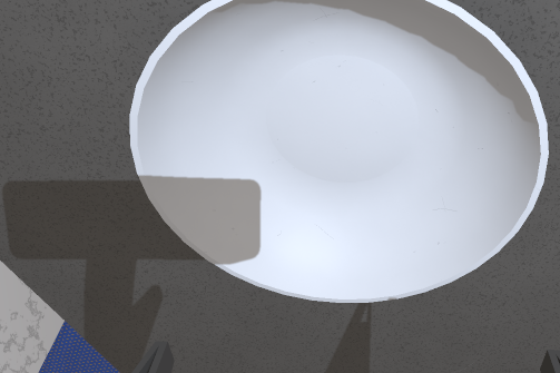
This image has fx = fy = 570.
Q1. Which is in closer range of the fingertips, the spot at column 31, row 205 or the spot at column 369, row 94?
A1. spot at column 369, row 94

Q2. What is the forward (approach-axis) distance from the jaw tips to the bowl at pixel column 339, row 137 (centimeters)? Leave out the unit.
A2. 14.8

Q3. Are you pointing at the bowl at pixel column 339, row 137 closely enough that the miss is under 5 cm? Write 1 for yes and 0 for no.
A3. 1

